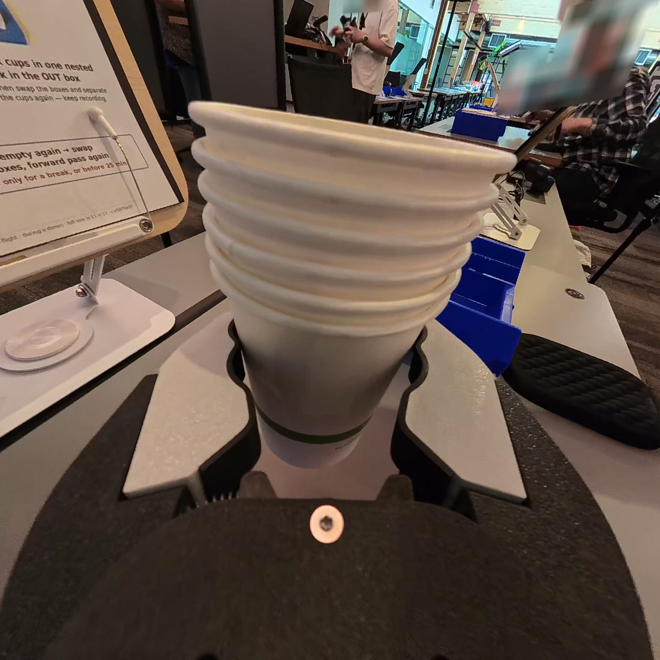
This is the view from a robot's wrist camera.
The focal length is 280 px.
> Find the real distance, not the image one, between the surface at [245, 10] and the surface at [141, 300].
73.3 centimetres
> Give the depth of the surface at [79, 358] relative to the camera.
30.2 centimetres
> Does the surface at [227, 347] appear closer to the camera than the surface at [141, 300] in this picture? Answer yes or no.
Yes
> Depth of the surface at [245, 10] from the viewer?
62.9 centimetres
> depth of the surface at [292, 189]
5.5 centimetres
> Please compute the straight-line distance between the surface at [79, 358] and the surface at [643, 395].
67.2 centimetres
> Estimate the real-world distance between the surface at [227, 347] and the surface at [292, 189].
6.3 centimetres
